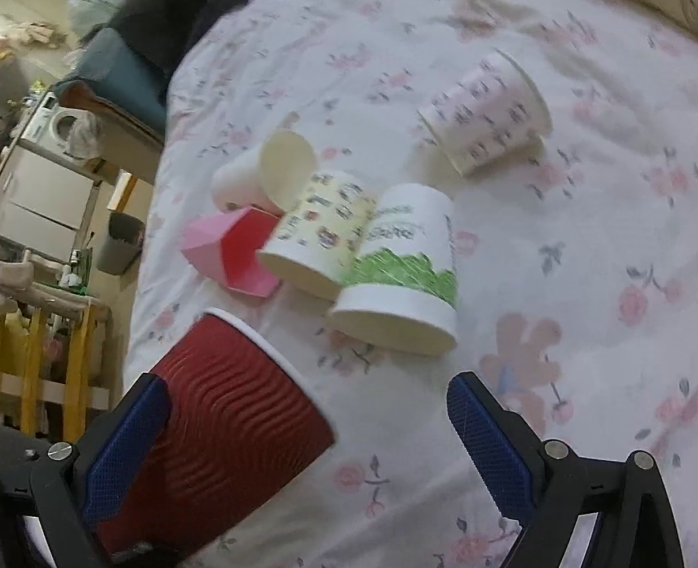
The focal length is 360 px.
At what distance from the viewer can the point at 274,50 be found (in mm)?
408

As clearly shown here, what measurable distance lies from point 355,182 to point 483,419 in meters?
0.17

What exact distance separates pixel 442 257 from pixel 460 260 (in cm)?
4.5

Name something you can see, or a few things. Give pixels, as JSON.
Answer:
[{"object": "red cup", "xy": [230, 430]}]

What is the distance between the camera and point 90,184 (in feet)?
7.02

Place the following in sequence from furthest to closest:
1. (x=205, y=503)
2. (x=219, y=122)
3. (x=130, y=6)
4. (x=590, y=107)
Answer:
(x=130, y=6)
(x=219, y=122)
(x=590, y=107)
(x=205, y=503)

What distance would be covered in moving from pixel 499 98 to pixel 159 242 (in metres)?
0.36

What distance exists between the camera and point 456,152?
0.20 metres

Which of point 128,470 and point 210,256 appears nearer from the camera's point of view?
point 128,470

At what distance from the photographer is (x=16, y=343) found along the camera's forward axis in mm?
1163

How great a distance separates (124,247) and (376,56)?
1410mm

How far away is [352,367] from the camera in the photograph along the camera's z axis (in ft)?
0.76

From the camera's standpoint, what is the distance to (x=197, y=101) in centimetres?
46.1

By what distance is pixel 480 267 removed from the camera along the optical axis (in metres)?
0.21

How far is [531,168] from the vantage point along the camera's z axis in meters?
0.21

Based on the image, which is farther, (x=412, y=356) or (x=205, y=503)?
(x=412, y=356)

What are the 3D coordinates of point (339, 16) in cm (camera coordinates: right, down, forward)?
(-0.2, -35.7, 37.7)

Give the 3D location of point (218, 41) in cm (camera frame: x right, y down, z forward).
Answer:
(-22.5, -44.6, 50.6)
